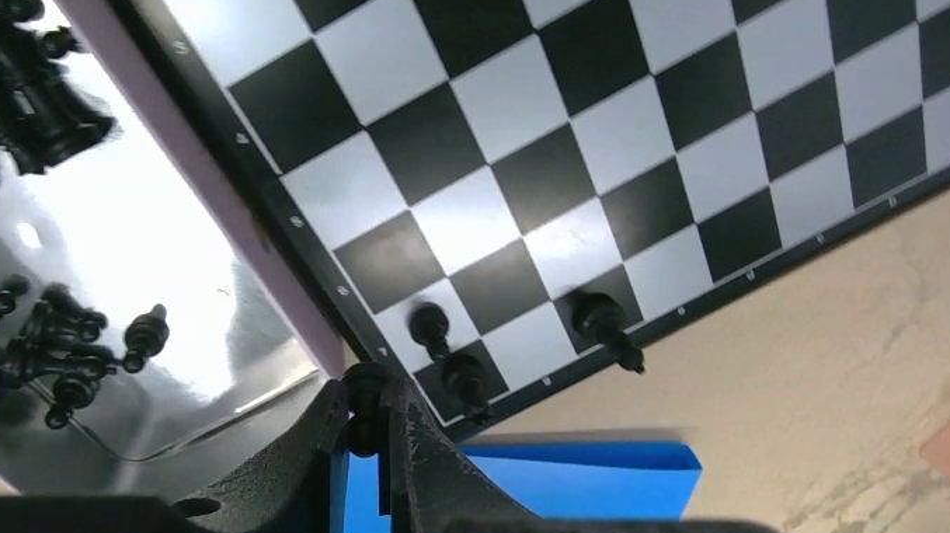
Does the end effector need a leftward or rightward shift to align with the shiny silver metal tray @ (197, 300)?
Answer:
Left
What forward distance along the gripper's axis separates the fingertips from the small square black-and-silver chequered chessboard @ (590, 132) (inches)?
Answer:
Approx. 4.0 inches
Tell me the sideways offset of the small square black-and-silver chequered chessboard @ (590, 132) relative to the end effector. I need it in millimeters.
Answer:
Right 72 millimeters
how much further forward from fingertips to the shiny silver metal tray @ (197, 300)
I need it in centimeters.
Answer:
Approx. 7.2 centimeters
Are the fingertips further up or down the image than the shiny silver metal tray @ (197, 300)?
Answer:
Down
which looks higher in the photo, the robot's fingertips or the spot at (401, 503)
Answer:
The robot's fingertips
